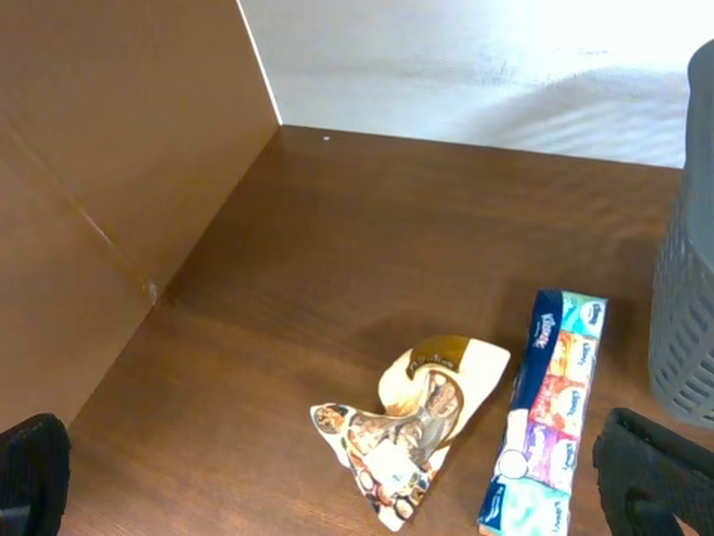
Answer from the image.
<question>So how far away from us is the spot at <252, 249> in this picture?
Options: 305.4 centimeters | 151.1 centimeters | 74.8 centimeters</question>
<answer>74.8 centimeters</answer>
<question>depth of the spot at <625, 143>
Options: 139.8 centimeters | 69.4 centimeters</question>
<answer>69.4 centimeters</answer>
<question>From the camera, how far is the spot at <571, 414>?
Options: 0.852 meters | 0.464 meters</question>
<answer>0.464 meters</answer>
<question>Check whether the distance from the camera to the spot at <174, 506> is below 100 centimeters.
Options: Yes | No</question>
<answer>Yes</answer>
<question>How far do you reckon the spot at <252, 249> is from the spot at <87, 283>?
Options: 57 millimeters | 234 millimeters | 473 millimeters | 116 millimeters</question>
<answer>234 millimeters</answer>
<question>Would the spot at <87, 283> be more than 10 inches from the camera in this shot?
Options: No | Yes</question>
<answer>Yes</answer>
